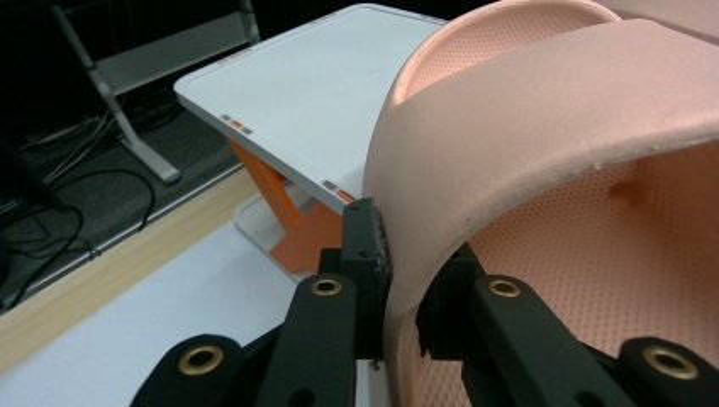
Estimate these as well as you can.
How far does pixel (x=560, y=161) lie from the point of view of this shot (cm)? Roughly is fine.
6 centimeters, roughly.
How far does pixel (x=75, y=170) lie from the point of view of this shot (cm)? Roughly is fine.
161 centimeters, roughly.
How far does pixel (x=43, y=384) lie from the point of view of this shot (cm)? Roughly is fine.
31 centimeters, roughly.
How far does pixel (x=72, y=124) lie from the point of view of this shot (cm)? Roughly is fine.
186 centimeters, roughly.
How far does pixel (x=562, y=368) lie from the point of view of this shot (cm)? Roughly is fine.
5 centimeters, roughly.
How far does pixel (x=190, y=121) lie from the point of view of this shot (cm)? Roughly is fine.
184 centimeters, roughly.
